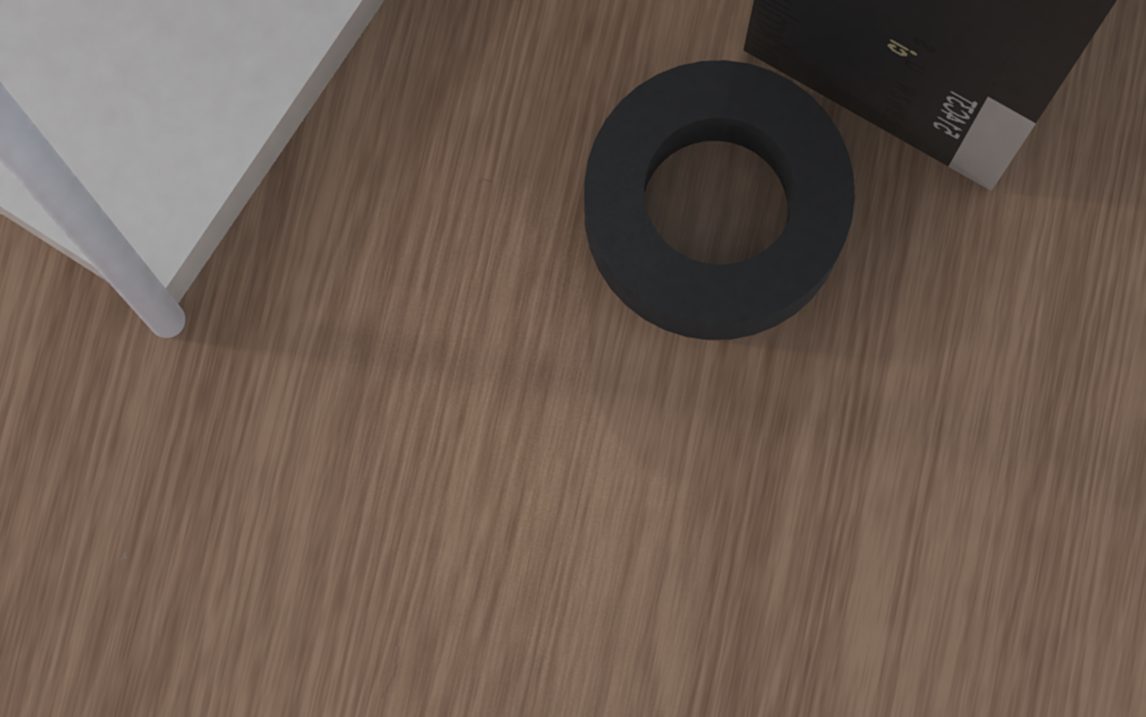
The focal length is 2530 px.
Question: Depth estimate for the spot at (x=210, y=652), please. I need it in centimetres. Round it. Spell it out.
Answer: Fifty-four centimetres.

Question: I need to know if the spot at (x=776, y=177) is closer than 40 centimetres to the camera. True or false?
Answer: False.

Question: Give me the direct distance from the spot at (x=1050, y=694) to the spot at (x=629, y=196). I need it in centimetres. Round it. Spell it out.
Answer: Fourteen centimetres.

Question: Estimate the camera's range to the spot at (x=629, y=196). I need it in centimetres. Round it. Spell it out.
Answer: Fifty-four centimetres.

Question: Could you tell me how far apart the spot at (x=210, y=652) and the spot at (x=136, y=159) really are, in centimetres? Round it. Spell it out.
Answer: Eleven centimetres.

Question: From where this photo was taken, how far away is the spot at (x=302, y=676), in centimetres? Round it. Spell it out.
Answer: Fifty-four centimetres.

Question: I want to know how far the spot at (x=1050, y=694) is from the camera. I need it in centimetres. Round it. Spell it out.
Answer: Fifty-four centimetres.

